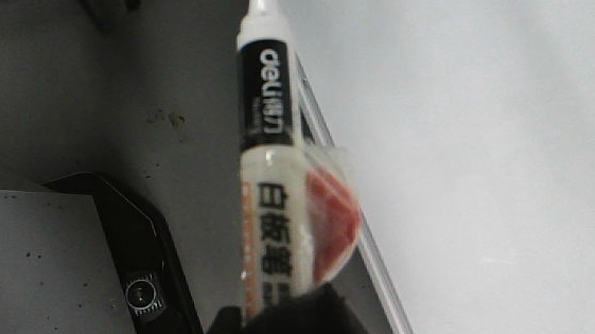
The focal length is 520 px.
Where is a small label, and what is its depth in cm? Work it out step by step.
Position in the image: (263, 59)
Opposite edges: (241, 95), (289, 93)
Size in the image = √((289 - 241)² + (95 - 93)²) = 48 px
Actual size ≈ 1.1 cm
Distance = focal length · actual size / size in the image = 520 · 1.1 / 48 = 11.9 cm
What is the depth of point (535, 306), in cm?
31.7
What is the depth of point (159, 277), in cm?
86.9
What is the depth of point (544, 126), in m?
0.296
